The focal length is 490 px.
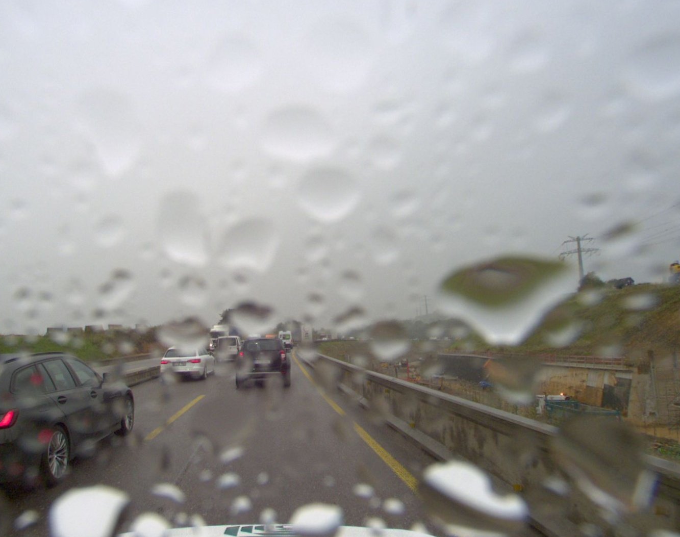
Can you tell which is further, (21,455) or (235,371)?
(235,371)

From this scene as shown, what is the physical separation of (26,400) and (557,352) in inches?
3403

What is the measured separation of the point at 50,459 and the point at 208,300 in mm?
14158

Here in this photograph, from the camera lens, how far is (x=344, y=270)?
53.1 m

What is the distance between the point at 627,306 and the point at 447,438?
279 feet

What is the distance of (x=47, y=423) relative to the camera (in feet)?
13.7

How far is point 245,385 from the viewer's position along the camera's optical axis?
15.0m

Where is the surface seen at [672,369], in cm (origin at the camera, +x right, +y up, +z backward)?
(3325, -1070, -5634)

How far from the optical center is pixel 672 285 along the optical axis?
253ft

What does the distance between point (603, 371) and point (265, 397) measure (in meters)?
57.5

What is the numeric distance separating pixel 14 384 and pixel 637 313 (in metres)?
82.4

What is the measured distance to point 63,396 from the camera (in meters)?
5.04

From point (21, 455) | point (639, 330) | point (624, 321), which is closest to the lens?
point (21, 455)

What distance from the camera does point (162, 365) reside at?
17.8 metres

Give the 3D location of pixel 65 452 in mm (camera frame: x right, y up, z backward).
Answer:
(-2833, -1836, -4493)

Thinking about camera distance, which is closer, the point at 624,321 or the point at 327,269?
the point at 327,269

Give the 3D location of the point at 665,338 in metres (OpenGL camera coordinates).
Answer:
(35.45, -8.18, -61.83)

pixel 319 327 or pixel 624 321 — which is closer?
pixel 319 327

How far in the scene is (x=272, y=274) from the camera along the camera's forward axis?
5266 cm

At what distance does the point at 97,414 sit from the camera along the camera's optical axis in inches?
239

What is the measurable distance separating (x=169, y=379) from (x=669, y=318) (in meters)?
66.7

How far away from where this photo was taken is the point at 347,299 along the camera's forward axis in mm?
52986

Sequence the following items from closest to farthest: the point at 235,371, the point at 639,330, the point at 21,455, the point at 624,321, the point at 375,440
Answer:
the point at 21,455
the point at 375,440
the point at 235,371
the point at 639,330
the point at 624,321
